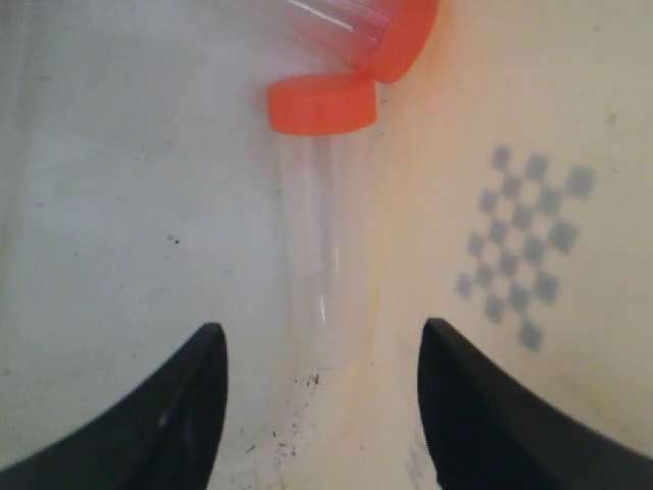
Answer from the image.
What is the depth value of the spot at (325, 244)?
203 mm.
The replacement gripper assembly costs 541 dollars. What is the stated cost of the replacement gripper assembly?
The replacement gripper assembly costs 541 dollars.
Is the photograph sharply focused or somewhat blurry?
The photograph is somewhat blurry.
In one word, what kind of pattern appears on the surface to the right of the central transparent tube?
Checkerboard
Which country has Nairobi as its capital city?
Nairobi is the capital city of Kenya.
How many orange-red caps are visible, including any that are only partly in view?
Two orange-red caps are visible.
